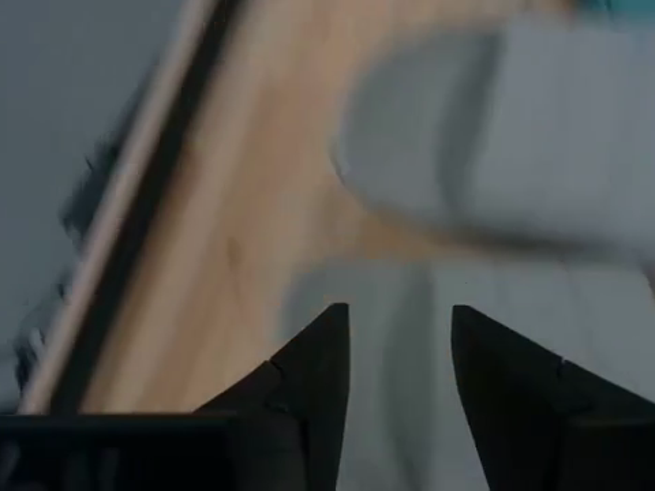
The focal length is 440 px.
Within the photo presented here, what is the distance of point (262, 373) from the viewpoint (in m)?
0.07

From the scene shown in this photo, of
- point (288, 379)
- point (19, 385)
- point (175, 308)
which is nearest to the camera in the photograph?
point (288, 379)

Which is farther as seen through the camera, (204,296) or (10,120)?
(10,120)

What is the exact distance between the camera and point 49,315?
122.0cm

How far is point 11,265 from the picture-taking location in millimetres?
1240

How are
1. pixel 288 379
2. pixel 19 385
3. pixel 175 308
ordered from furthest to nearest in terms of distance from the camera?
pixel 19 385 → pixel 175 308 → pixel 288 379

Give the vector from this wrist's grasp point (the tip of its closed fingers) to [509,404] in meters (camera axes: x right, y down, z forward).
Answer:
(0.012, 0.006, -0.038)

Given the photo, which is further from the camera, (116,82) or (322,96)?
(116,82)

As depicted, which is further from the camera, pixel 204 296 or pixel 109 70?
pixel 109 70

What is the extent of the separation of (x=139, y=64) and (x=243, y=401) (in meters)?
1.45

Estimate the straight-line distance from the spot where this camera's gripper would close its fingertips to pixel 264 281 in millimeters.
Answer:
255

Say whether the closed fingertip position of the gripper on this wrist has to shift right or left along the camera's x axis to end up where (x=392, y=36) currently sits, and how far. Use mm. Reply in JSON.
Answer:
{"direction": "right", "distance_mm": 38}

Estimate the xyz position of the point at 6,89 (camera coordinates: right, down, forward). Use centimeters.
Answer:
(-89.7, -43.7, 129.7)

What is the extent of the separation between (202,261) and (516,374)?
31.6cm

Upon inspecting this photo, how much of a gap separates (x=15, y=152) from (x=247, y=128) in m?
1.22

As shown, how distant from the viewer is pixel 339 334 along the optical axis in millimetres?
87

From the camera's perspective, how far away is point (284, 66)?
373 millimetres

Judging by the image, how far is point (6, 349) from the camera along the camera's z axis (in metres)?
1.20

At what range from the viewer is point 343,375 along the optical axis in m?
0.09

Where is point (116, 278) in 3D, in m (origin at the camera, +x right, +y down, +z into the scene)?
(-0.159, 0.025, 0.345)

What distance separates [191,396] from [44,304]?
1094 mm

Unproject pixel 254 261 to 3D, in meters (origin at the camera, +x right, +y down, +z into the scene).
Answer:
(-0.057, 0.012, 0.356)

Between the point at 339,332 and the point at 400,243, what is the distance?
275 millimetres

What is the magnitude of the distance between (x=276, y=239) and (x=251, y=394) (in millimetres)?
297

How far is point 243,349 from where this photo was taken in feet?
1.15

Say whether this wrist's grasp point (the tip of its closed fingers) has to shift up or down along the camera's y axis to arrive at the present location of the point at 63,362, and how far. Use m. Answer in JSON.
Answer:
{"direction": "down", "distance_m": 0.068}

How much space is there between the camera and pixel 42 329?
1215 mm
